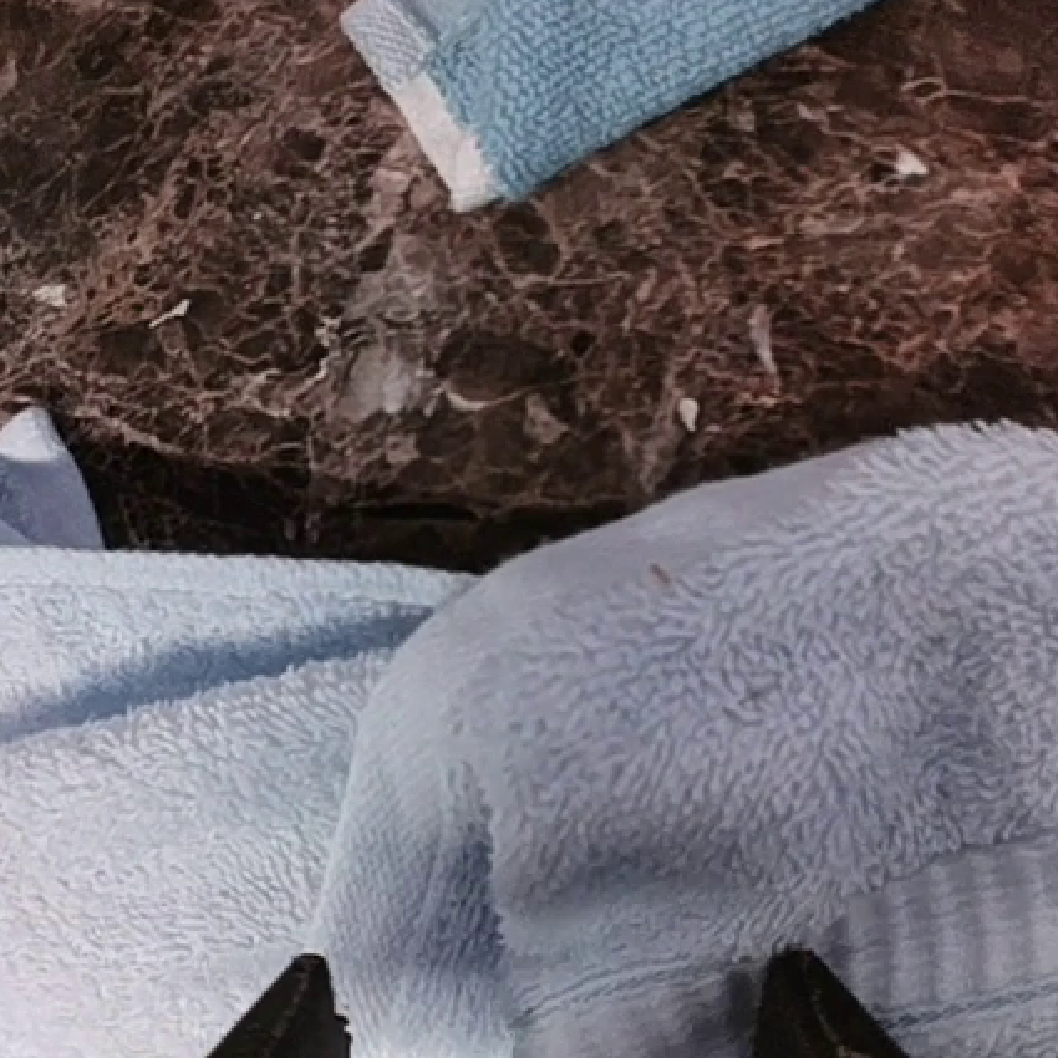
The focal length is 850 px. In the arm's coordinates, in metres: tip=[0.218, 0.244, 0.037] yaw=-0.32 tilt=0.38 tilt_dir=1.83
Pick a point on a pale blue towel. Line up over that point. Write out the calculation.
Pale blue towel: pixel (519, 68)
Where the gripper would land: (553, 1000)
Error right in the image ≈ -0.005 m
Error up in the image ≈ 0.110 m
Image right, in the arm's axes = (cos(yaw), sin(yaw)) = (cos(-0.32), sin(-0.32)) = (0.949, -0.315)
Image up, in the arm's axes = (-sin(yaw), cos(yaw)) = (0.315, 0.949)
Move = error right * image right + error up * image up = -0.005 * (0.949, -0.315) + 0.110 * (0.315, 0.949) = (0.030, 0.106) m
Goal = tip + move = (0.218, 0.244) + (0.030, 0.106) = (0.248, 0.350) m
Distance to move = sqrt(0.030^2 + 0.106^2) = 0.110 m
Lined up before the move (within 0.02 m)? 0.110 >= 0.02, so no
